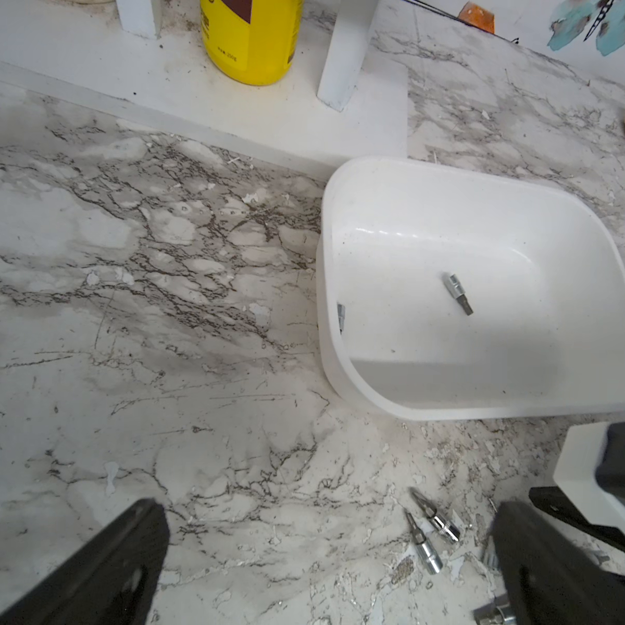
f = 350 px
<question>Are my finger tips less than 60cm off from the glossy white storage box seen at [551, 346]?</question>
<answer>yep</answer>
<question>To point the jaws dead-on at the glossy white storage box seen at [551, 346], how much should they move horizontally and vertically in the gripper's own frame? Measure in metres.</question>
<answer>0.197m to the right, then 0.071m down</answer>
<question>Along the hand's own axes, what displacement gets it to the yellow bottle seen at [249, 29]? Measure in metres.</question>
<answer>0.055m to the left, then 0.146m up, then 0.239m forward</answer>
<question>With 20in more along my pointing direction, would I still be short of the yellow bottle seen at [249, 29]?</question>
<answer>nope</answer>
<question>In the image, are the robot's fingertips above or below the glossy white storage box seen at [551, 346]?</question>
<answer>below</answer>
